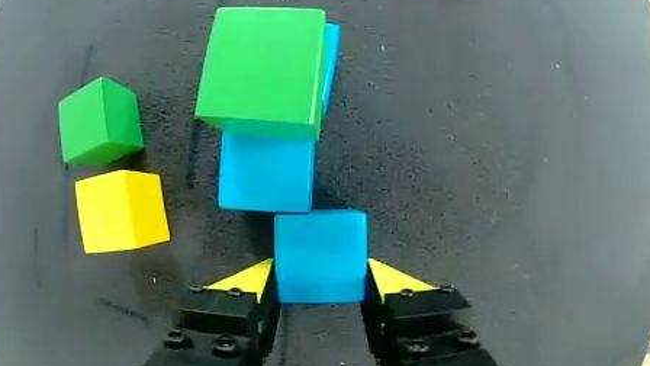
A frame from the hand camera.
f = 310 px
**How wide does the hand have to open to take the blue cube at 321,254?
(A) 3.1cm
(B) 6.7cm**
A

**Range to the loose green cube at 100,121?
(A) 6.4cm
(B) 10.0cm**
B

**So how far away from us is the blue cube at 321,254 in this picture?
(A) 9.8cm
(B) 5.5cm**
A

